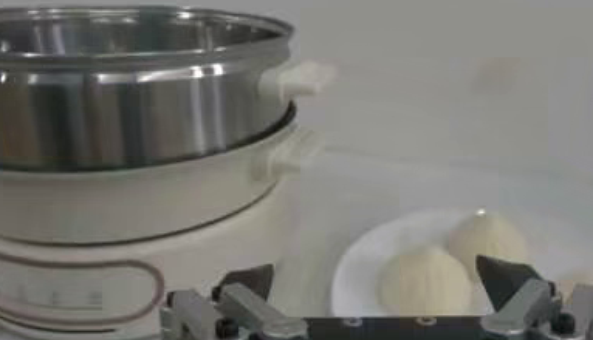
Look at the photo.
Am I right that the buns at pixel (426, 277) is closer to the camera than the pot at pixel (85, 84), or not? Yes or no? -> no
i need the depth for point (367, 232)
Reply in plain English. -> The camera is separated from point (367, 232) by 50.6 cm.
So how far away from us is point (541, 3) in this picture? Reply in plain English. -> Relative to the camera, point (541, 3) sits at a depth of 61.4 cm.
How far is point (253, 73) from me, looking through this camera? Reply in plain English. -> Point (253, 73) lies at roughly 35.6 cm from the camera.
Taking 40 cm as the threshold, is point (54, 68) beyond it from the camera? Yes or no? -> no
